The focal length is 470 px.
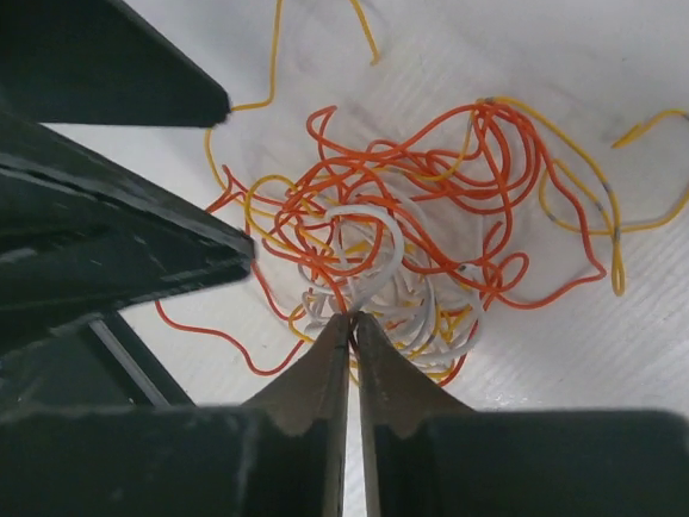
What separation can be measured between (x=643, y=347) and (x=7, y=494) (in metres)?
0.182

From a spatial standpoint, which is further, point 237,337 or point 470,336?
point 237,337

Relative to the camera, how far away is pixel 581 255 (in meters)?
0.165

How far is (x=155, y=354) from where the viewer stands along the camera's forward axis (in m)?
0.270

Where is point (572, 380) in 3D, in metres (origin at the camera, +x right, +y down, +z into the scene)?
(0.086, 0.046, 0.171)

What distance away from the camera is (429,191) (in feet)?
0.612

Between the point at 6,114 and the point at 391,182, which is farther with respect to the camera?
the point at 391,182

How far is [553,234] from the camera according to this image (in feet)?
0.553

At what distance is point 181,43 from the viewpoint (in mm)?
233

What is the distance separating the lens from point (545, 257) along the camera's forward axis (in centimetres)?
17.1

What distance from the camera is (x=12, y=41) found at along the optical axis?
13.3 cm

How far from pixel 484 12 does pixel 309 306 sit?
0.137 meters

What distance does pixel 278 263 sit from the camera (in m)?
0.223

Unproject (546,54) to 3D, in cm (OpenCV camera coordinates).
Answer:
(7.1, -7.2, 16.3)

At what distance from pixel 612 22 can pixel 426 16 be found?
0.214 feet

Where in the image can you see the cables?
(415, 240)

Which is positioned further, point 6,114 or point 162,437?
point 6,114

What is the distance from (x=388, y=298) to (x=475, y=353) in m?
0.045
